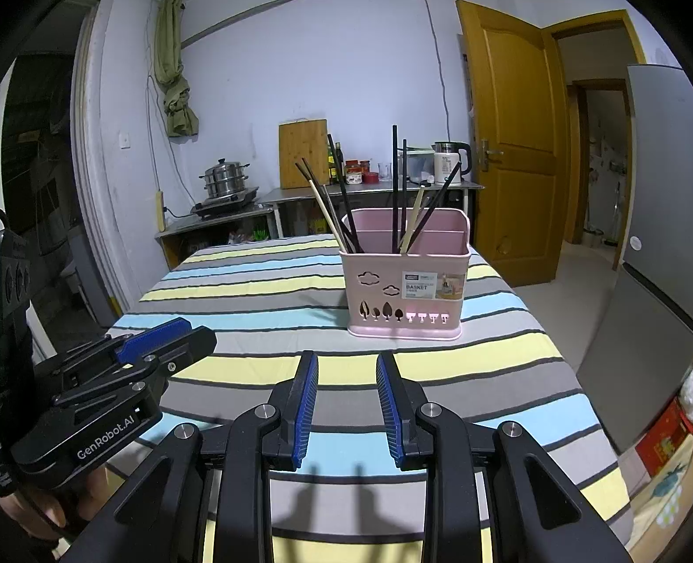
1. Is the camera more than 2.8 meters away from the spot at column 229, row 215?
nope
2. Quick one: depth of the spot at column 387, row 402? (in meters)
0.090 meters.
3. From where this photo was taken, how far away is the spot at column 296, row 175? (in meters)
1.600 meters.
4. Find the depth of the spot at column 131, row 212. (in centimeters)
105.5 centimeters from the camera.
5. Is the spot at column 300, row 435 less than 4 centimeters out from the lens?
nope
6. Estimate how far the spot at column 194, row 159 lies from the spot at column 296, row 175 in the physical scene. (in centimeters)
Estimated: 76.9 centimeters.
